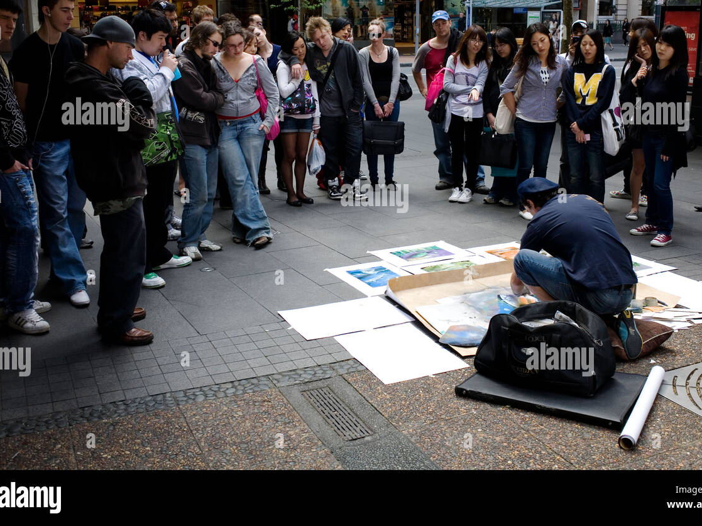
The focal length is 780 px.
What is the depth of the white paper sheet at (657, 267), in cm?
640.2
